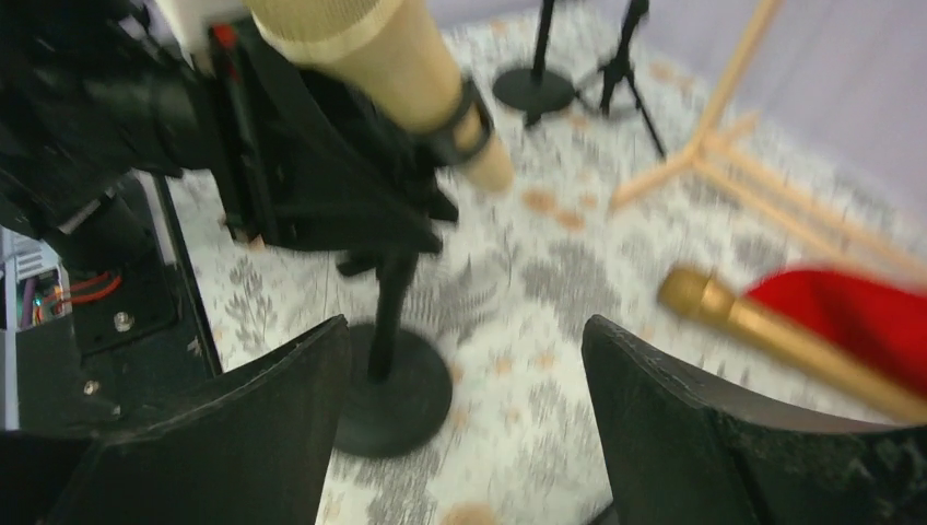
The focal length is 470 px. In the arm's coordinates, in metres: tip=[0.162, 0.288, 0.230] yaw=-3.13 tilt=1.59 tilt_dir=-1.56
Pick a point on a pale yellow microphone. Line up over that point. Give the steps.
Pale yellow microphone: pixel (368, 41)
Spot straight below the gripper: (447, 510)
Gap right in the image ≈ -0.030 m
Gap up in the image ≈ 0.048 m
Image right, in the arm's axes = (cos(yaw), sin(yaw)) = (cos(-3.13), sin(-3.13)) = (-1.000, -0.012)
Image up, in the arm's axes = (-sin(yaw), cos(yaw)) = (0.012, -1.000)
Move = gap right × image right + gap up × image up = -0.030 × (-1.000, -0.012) + 0.048 × (0.012, -1.000) = (0.031, -0.048) m
Goal = tip + move = (0.162, 0.288) + (0.031, -0.048) = (0.193, 0.240) m
Length of the move = √(0.031² + (-0.048)²) = 0.057 m
Already lined up (within 0.02 m)? 0.057 ≥ 0.02, so no
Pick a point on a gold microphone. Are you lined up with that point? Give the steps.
Gold microphone: pixel (693, 294)
Spot straight below the gripper: (447, 510)
Gap right in the image ≈ 0.198 m
Gap up in the image ≈ 0.156 m
Image right, in the arm's axes = (cos(yaw), sin(yaw)) = (cos(-3.13), sin(-3.13)) = (-1.000, -0.012)
Image up, in the arm's axes = (-sin(yaw), cos(yaw)) = (0.012, -1.000)
Move = gap right × image right + gap up × image up = 0.198 × (-1.000, -0.012) + 0.156 × (0.012, -1.000) = (-0.196, -0.158) m
Goal = tip + move = (0.162, 0.288) + (-0.196, -0.158) = (-0.034, 0.130) m
Length of the move = √((-0.196)² + (-0.158)²) = 0.252 m
Lined up (within 0.02 m)? 0.252 ≥ 0.02, so no
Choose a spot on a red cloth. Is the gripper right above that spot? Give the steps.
Red cloth: pixel (864, 314)
Spot straight below the gripper: (447, 510)
Gap right in the image ≈ 0.329 m
Gap up in the image ≈ 0.135 m
Image right, in the arm's axes = (cos(yaw), sin(yaw)) = (cos(-3.13), sin(-3.13)) = (-1.000, -0.012)
Image up, in the arm's axes = (-sin(yaw), cos(yaw)) = (0.012, -1.000)
Move = gap right × image right + gap up × image up = 0.329 × (-1.000, -0.012) + 0.135 × (0.012, -1.000) = (-0.327, -0.139) m
Goal = tip + move = (0.162, 0.288) + (-0.327, -0.139) = (-0.165, 0.149) m
Length of the move = √((-0.327)² + (-0.139)²) = 0.355 m
Lined up (within 0.02 m)? 0.355 ≥ 0.02, so no
